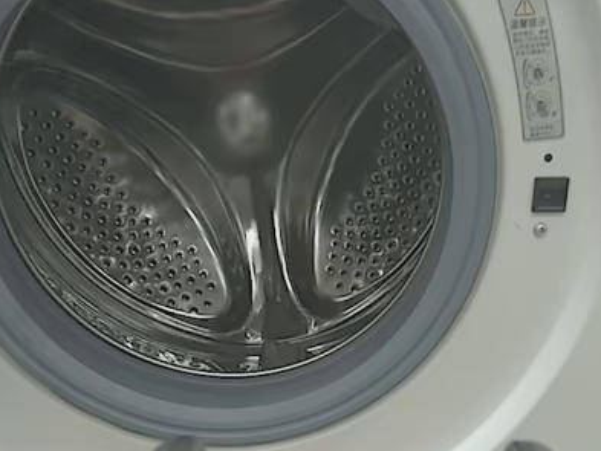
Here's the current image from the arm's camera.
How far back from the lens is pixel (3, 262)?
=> From the viewpoint of this photo, pixel (3, 262) is 44 cm away.
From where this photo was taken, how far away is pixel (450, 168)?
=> Along the camera's viewing axis, pixel (450, 168) is 40 cm out.
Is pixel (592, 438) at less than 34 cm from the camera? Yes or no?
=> no
